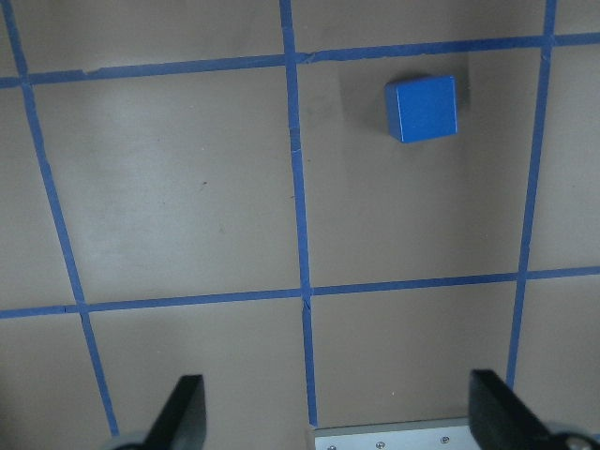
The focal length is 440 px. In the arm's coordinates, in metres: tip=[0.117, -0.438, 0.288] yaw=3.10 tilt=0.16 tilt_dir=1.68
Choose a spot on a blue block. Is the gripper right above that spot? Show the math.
Blue block: at (422, 105)
Spot straight below the gripper: (308, 207)
Error right in the picture ≈ 0.096 m
Error up in the picture ≈ 0.097 m
Picture right, in the arm's axes = (cos(yaw), sin(yaw)) = (cos(3.10), sin(3.10)) = (-0.999, 0.042)
Picture up, in the arm's axes = (-sin(yaw), cos(yaw)) = (-0.042, -0.999)
Move = error right * picture right + error up * picture up = 0.096 * (-0.999, 0.042) + 0.097 * (-0.042, -0.999) = (-0.100, -0.093) m
Goal = tip + move = (0.117, -0.438) + (-0.100, -0.093) = (0.017, -0.531) m
Distance to move = sqrt((-0.100)^2 + (-0.093)^2) = 0.137 m
Lined up (within 0.02 m)? 0.137 >= 0.02, so no
